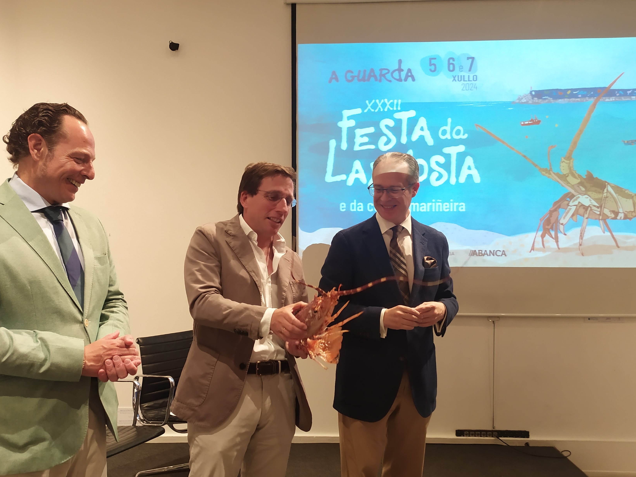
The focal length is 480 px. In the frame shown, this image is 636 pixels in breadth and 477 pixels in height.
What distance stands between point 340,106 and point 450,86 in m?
0.88

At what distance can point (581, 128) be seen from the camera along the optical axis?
12.4ft

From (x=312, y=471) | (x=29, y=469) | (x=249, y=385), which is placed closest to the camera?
(x=29, y=469)

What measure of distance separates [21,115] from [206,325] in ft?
3.04

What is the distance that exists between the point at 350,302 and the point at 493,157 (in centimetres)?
221

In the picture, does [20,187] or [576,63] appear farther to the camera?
[576,63]

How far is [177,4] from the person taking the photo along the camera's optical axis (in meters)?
3.94

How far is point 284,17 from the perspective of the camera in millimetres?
3930

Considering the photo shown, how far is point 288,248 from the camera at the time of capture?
6.82ft

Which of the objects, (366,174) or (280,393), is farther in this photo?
(366,174)

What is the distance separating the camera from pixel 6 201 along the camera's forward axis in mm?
1404

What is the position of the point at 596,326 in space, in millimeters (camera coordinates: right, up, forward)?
(2182, -694, 3792)

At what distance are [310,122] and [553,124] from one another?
1.89 metres

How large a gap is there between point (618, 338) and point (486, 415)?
46.6 inches

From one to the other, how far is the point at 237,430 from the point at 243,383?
0.18 metres

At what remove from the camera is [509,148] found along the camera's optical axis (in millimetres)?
3796

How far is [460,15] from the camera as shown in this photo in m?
3.86

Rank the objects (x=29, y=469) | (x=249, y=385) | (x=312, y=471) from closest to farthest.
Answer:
(x=29, y=469) < (x=249, y=385) < (x=312, y=471)

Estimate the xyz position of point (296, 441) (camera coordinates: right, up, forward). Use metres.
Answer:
(-0.18, -1.65, 3.84)

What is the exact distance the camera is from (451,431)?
385 cm

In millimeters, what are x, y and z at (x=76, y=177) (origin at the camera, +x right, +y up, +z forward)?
(-763, 191, 1485)

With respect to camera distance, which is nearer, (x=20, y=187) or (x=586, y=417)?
(x=20, y=187)

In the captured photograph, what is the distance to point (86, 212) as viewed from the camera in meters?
1.72
